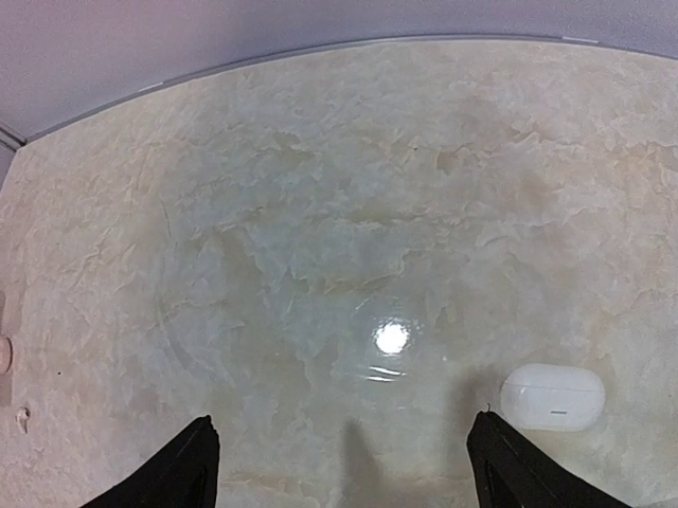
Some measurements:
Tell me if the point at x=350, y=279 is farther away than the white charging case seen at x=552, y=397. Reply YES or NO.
YES

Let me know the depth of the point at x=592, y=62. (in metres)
0.25 m

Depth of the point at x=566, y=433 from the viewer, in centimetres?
18 cm

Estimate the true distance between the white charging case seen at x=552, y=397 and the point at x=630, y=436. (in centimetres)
8 cm

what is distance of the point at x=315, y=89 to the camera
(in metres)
0.31 m

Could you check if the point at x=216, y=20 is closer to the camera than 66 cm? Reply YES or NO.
YES

